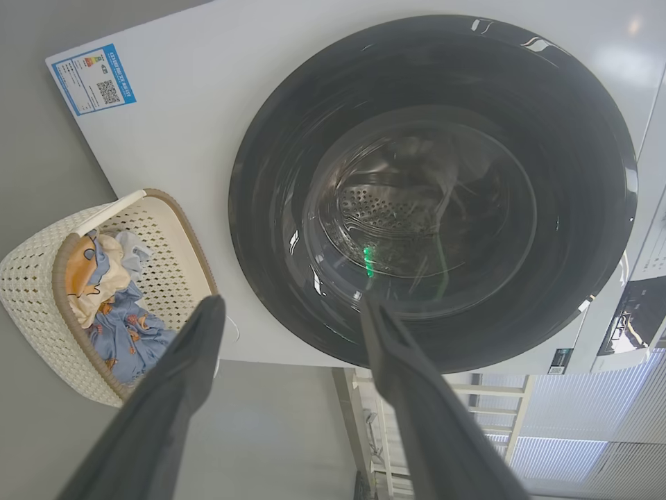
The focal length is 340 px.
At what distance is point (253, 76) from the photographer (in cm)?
36.7

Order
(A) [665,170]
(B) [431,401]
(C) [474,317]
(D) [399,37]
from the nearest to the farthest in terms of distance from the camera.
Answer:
(B) [431,401]
(D) [399,37]
(A) [665,170]
(C) [474,317]

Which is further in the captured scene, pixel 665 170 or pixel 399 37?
pixel 665 170

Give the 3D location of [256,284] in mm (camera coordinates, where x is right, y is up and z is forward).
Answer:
(-115, -52, 505)

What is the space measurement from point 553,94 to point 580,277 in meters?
0.221

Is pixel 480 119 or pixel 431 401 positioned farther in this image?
pixel 480 119

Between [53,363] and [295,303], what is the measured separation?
0.320 m

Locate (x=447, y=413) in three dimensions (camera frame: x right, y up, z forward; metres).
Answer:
(0.023, -0.033, 0.071)

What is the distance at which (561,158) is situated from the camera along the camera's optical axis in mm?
369

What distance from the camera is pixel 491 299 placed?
49.2cm

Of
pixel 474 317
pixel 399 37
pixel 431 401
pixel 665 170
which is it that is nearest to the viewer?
pixel 431 401

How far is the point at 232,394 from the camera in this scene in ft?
2.800

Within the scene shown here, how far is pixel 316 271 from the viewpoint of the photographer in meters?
0.523

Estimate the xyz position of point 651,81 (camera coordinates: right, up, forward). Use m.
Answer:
(0.304, 0.161, 0.335)

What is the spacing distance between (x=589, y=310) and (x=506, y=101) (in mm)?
333

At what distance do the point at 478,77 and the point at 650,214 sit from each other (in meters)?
0.271

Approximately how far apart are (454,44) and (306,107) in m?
0.149

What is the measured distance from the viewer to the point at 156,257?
0.523 meters

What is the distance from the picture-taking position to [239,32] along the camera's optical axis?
1.129 ft

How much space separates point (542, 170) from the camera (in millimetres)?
392

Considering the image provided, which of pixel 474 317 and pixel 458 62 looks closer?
pixel 458 62

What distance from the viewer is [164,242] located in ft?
1.666

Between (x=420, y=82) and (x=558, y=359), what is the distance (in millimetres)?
484
